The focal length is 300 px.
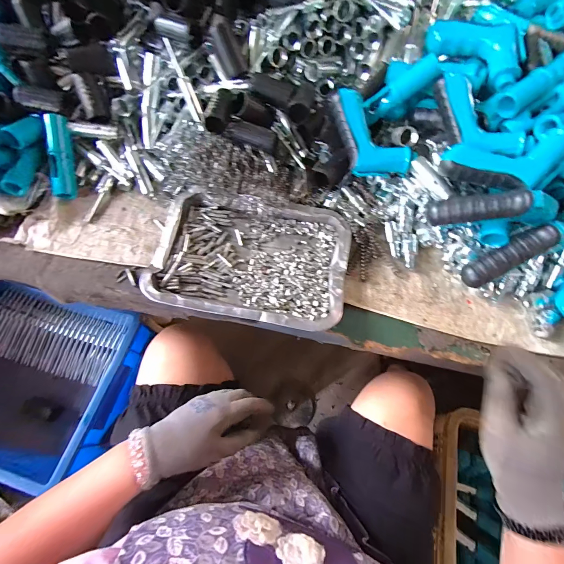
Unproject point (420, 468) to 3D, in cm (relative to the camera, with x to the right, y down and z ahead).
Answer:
(18.9, 25.4, 40.7)

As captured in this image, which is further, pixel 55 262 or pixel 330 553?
pixel 55 262

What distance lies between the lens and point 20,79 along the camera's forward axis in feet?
1.491

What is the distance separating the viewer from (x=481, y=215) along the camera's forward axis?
35.3cm

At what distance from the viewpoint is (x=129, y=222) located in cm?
44.7

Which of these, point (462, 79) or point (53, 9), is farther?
point (53, 9)

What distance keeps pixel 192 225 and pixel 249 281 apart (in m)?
0.116

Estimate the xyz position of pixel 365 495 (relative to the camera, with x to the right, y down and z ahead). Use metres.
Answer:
(0.110, 0.280, 0.392)

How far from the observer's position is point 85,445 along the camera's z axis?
0.494 meters

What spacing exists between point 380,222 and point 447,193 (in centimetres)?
9.1

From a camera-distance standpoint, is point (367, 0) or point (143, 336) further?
point (143, 336)

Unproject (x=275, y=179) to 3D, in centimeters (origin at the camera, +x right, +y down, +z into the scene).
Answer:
(-1.0, -15.6, 45.4)

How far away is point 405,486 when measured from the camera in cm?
39.4

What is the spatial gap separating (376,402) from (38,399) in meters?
0.675

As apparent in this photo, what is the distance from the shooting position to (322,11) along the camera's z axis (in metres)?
0.440

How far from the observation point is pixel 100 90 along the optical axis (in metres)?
0.466

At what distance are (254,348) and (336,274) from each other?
0.589 m

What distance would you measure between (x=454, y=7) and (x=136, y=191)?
0.566 metres

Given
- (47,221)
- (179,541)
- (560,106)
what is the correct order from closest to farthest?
(179,541)
(560,106)
(47,221)

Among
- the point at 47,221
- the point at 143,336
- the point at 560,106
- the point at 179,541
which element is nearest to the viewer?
the point at 179,541

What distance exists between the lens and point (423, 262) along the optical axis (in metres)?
0.428

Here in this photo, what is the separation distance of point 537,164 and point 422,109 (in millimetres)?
168

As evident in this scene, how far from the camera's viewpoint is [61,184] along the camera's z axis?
440 millimetres
